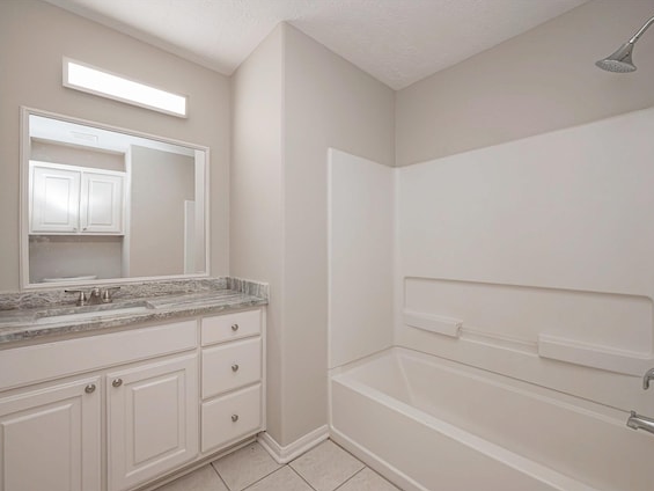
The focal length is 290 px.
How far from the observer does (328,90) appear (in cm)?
189

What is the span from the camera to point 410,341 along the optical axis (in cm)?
222

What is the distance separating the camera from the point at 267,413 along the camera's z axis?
178cm

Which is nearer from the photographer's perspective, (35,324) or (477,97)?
(35,324)

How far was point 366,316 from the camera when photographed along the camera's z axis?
6.90 ft

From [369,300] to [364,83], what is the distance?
5.29ft

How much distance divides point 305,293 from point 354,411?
2.48 feet

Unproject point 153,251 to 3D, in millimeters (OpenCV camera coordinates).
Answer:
(-1138, 41, 1916)

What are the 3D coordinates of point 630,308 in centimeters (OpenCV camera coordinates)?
(144, 30, 133)

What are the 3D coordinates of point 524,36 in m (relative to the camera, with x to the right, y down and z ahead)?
(1.18, -1.24, 1.68)

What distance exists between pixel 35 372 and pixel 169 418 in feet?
1.95

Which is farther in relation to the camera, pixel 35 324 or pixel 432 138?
pixel 432 138

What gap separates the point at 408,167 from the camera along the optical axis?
2.27m

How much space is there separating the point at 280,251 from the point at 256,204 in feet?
1.39

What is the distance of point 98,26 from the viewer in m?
1.68

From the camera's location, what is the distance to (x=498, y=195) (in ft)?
5.80

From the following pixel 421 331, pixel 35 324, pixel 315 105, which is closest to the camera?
pixel 35 324

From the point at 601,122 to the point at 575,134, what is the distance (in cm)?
10

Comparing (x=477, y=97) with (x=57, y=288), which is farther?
(x=477, y=97)

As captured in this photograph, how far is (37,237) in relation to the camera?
155 cm

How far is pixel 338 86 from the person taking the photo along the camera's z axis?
6.42 feet

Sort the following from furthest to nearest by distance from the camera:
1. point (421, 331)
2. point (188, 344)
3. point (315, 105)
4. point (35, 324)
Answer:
point (421, 331) → point (315, 105) → point (188, 344) → point (35, 324)

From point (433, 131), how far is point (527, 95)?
60cm
